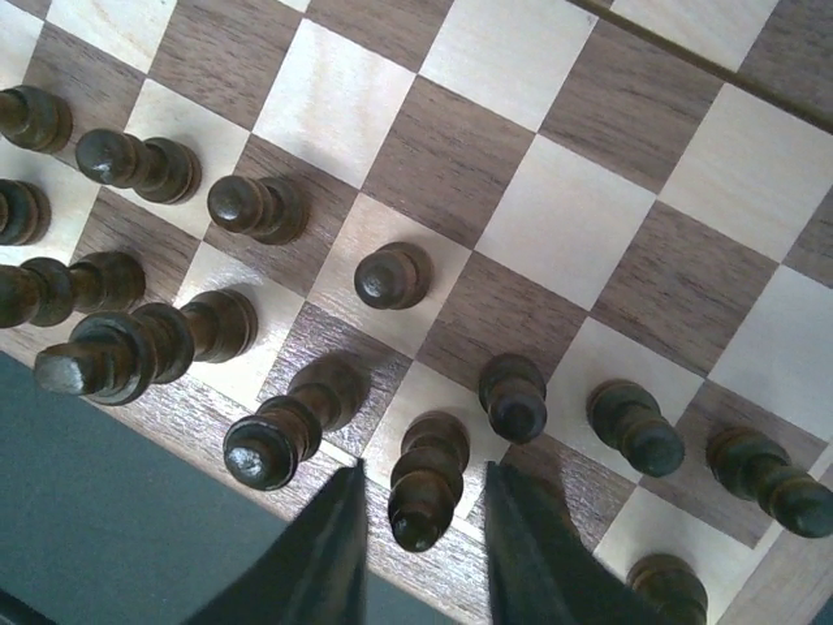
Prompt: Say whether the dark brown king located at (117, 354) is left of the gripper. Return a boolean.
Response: True

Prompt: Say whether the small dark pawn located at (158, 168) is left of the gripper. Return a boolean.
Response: True

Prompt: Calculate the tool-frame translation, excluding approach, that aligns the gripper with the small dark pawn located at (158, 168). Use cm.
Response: 6.0 centimetres to the left; 5.2 centimetres up

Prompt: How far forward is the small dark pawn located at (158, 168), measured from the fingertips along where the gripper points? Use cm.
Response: Around 4.3 centimetres

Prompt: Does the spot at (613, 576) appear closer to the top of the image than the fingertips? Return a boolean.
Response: False

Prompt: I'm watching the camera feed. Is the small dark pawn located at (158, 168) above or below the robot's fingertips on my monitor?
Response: Above

